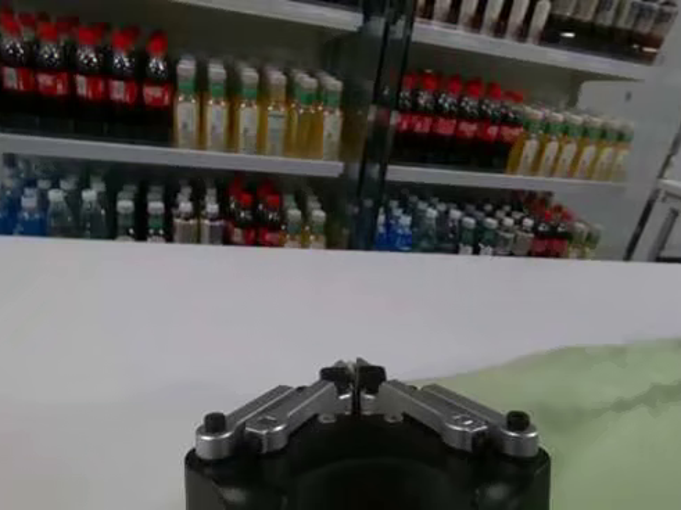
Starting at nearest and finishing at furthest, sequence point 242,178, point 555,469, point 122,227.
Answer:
point 555,469
point 122,227
point 242,178

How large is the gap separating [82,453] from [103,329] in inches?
4.48

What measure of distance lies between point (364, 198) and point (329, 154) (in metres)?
0.156

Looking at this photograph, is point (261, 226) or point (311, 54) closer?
point (261, 226)

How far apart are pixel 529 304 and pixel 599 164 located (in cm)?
124.0

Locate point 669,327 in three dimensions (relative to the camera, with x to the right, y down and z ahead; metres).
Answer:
(0.348, 0.077, 0.493)

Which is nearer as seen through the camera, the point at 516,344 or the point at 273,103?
the point at 516,344

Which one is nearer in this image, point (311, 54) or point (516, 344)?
point (516, 344)

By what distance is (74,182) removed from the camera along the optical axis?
1144 millimetres

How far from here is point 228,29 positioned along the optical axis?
4.277 ft

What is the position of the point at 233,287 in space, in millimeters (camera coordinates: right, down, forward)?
(-98, 30, 415)

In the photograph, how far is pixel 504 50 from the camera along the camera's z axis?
1.270 meters

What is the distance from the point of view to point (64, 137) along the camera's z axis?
1023 mm

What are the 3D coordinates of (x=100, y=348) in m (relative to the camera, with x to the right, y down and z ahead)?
(-0.168, 0.065, 0.311)

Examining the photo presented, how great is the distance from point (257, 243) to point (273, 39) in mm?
611

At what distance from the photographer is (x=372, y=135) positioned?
1136 millimetres

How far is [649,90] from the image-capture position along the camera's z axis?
1483 mm

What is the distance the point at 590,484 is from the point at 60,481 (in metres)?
0.301

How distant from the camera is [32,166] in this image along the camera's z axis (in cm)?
123.9

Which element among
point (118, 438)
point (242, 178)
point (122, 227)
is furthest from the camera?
point (242, 178)

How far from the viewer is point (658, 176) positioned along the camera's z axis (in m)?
1.465

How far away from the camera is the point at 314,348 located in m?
0.356

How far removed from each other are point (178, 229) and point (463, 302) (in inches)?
35.62
